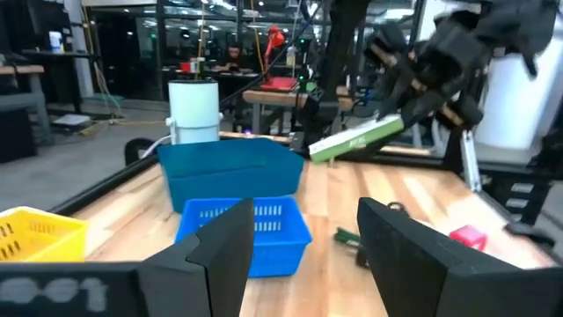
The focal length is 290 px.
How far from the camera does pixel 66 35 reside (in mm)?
3427

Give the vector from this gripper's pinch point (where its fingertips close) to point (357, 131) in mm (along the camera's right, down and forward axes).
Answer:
(84, -57, 253)

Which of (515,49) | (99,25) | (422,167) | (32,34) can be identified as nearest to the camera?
(515,49)

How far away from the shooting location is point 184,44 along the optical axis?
4401mm

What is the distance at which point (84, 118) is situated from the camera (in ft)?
12.57

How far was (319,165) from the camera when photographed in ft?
2.38

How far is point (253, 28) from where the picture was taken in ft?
13.31

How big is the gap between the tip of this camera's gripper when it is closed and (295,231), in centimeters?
28.0

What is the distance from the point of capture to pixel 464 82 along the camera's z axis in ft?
1.20

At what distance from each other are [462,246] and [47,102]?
4.56 m

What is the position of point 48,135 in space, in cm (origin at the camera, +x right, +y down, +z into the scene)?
(-263.0, -29.3, 316.2)

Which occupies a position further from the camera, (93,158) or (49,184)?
(93,158)

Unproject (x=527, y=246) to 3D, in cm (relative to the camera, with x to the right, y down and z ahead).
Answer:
(37.9, 13.3, 43.7)

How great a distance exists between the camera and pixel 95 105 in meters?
4.58

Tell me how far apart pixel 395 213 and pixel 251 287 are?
0.930 feet

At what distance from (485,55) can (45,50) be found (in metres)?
4.30

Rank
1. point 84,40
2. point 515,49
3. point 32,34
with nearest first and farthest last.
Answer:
1. point 515,49
2. point 32,34
3. point 84,40

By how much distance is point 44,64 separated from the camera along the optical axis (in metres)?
3.36

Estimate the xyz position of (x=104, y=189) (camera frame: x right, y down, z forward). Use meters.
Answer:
(-0.326, 0.052, 0.515)

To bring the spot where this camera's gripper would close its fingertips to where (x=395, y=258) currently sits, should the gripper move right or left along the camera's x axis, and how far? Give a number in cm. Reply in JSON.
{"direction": "right", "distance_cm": 2.1}

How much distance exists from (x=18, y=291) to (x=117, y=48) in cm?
552.0

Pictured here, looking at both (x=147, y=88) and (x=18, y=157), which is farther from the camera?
(x=147, y=88)

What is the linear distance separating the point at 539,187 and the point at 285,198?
70.3 centimetres

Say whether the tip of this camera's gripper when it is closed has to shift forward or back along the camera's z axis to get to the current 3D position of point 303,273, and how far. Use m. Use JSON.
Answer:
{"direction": "forward", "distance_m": 0.248}

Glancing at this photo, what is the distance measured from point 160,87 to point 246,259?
17.241 ft

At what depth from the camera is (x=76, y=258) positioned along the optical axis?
32.6 cm
